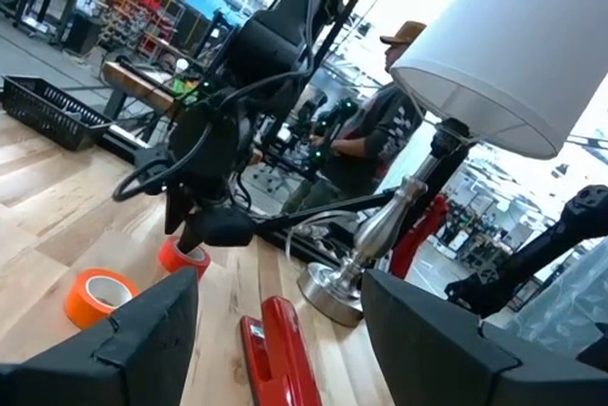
[request] Quick sanity check: is the orange tape roll at 103,289 closer than 9 inches to the end effector tips? Write 1 for yes and 0 for no.
[reply] 0
